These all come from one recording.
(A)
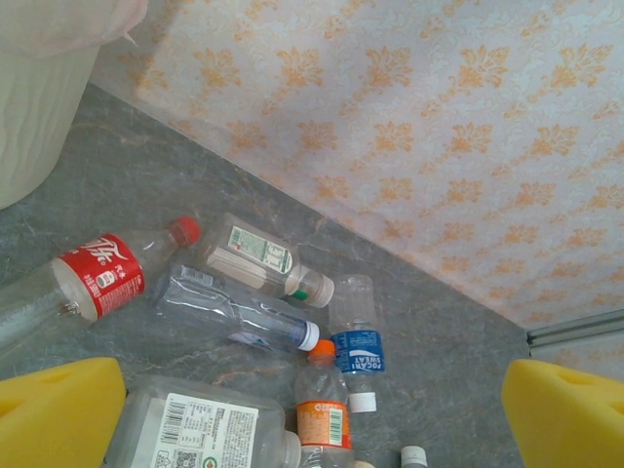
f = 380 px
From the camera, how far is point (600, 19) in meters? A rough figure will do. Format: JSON {"result_m": 0.35}
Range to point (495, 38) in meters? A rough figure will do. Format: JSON {"result_m": 0.37}
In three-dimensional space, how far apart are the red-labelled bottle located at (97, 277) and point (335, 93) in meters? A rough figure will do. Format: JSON {"result_m": 0.31}
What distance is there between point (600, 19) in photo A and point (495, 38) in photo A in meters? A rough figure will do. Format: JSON {"result_m": 0.09}
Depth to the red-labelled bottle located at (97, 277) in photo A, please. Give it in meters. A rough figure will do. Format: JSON {"result_m": 0.30}
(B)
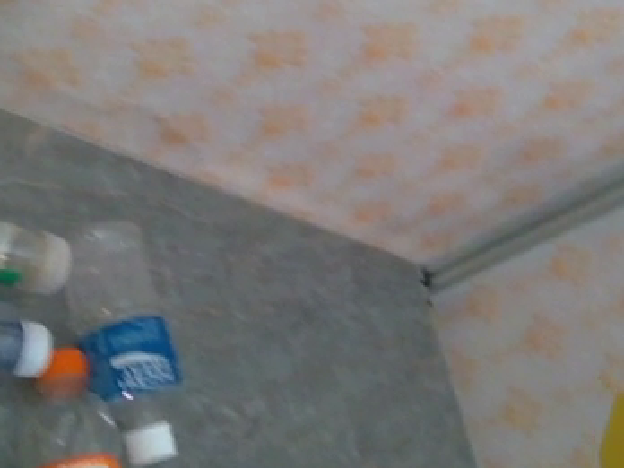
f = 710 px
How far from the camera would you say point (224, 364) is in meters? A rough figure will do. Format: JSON {"result_m": 0.60}
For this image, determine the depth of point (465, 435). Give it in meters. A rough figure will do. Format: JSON {"result_m": 0.85}
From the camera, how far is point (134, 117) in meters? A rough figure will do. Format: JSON {"result_m": 0.60}
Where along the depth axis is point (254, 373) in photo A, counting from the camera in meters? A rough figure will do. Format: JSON {"result_m": 0.41}
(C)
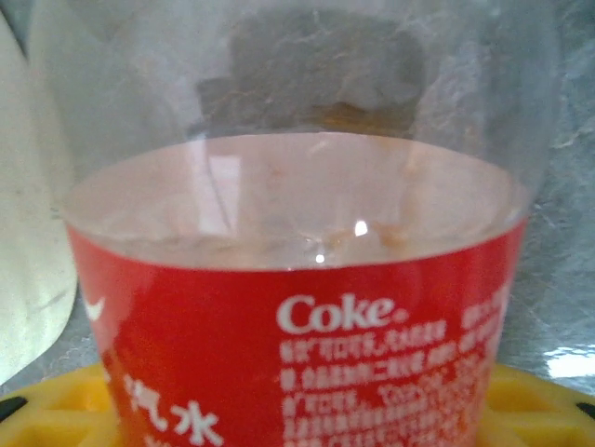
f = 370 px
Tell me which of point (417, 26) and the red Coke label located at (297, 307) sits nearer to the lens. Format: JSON {"result": "red Coke label located at (297, 307)"}
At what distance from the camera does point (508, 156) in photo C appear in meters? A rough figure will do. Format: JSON {"result_m": 0.07}
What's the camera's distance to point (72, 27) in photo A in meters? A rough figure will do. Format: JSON {"result_m": 0.19}
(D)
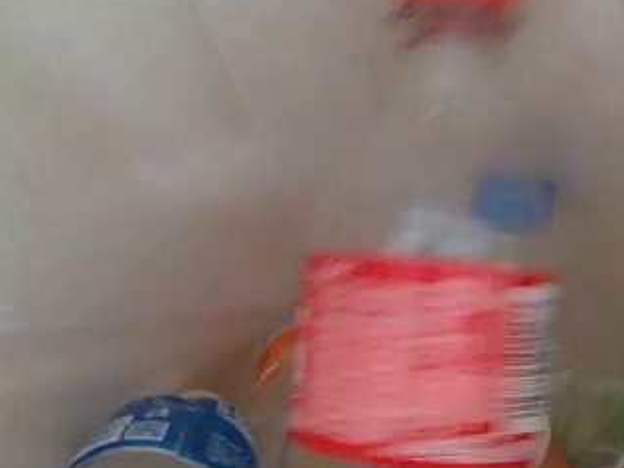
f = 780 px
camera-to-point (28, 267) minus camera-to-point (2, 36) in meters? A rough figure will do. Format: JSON {"result_m": 0.03}
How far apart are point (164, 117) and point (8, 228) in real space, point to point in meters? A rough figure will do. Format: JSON {"result_m": 0.05}
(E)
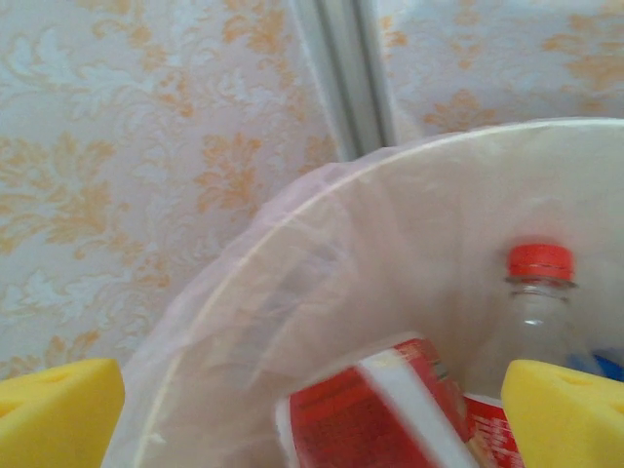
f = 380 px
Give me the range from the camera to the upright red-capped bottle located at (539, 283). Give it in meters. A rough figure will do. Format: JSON {"result_m": 0.19}
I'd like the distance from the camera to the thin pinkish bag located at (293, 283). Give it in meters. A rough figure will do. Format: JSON {"result_m": 0.18}
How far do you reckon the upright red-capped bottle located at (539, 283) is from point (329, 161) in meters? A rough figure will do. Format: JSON {"result_m": 0.18}
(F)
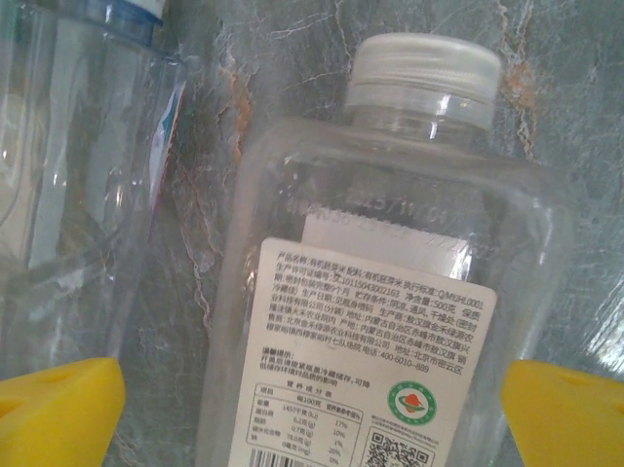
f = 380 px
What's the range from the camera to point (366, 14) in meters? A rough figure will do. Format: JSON {"result_m": 0.13}
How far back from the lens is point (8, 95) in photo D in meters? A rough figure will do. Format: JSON {"result_m": 0.19}
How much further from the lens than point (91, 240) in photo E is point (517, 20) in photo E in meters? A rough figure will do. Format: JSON {"result_m": 0.03}
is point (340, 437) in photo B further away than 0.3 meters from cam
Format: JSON {"result": true}
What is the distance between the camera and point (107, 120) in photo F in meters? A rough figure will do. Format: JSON {"result_m": 0.12}
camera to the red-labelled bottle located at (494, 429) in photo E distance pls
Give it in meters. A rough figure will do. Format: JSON {"result_m": 0.17}
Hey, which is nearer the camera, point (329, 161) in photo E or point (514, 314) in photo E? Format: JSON {"result": "point (514, 314) in photo E"}
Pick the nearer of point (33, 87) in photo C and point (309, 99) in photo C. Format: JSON {"result": "point (309, 99) in photo C"}
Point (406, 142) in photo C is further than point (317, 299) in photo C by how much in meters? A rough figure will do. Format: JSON {"result_m": 0.03}
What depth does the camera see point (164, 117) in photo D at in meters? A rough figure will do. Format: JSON {"result_m": 0.22}
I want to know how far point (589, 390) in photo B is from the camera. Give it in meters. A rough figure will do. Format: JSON {"result_m": 0.86}
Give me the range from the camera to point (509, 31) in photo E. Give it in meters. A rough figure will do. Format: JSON {"result_m": 0.21}
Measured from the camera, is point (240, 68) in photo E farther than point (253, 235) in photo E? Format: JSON {"result": true}
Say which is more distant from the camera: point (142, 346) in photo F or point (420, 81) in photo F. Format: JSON {"result": "point (142, 346) in photo F"}
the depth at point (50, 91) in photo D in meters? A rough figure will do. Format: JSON {"result_m": 0.20}
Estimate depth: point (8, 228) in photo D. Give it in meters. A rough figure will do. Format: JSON {"result_m": 0.21}
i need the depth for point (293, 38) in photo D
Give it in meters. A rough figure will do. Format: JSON {"result_m": 0.22}
